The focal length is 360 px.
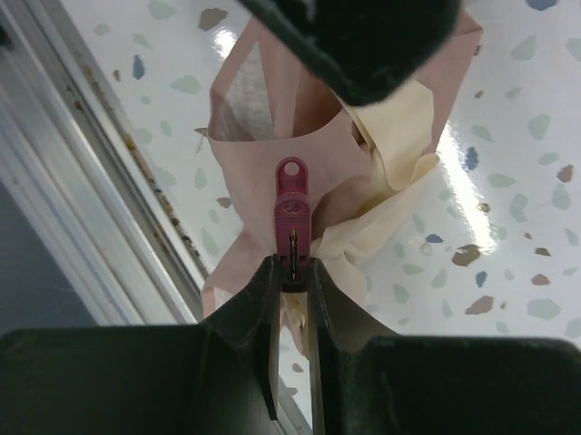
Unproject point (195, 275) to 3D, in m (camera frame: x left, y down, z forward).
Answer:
(0.082, 0.042, 0.288)

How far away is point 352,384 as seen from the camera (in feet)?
0.157

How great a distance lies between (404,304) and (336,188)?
0.137m

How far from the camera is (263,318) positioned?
8.6 centimetres

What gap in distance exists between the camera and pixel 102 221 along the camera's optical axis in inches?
11.23

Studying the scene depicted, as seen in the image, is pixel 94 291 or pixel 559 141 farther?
pixel 94 291

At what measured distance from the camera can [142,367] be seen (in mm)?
32

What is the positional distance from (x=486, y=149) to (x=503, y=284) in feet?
0.310

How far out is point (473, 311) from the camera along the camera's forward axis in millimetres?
255

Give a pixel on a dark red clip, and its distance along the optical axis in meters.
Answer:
[291,213], 0.134 meters

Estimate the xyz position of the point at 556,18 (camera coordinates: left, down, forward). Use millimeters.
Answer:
(-145, -115, 198)

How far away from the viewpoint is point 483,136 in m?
0.221

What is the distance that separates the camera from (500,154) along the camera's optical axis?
0.730 feet

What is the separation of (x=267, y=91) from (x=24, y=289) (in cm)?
29.0

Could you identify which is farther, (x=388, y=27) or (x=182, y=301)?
(x=182, y=301)

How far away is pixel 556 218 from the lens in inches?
8.96

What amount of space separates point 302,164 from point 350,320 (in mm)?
64

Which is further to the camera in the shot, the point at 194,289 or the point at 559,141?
the point at 194,289
